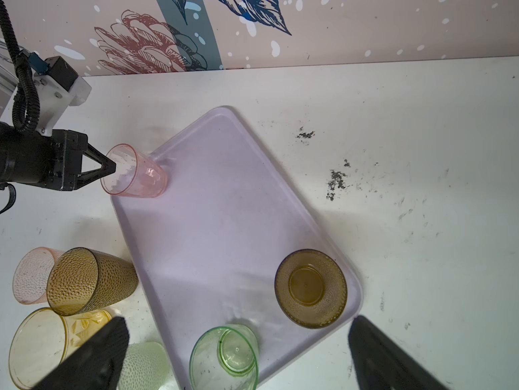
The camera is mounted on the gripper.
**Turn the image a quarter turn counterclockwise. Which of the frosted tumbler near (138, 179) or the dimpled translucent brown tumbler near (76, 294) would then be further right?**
The dimpled translucent brown tumbler

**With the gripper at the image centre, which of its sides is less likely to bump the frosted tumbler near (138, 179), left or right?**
Right

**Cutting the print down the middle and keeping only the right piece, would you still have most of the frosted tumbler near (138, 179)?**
No

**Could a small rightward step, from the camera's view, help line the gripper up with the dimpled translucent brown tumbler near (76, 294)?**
No

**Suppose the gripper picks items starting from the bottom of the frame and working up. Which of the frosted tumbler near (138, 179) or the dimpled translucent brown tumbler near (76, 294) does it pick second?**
The frosted tumbler

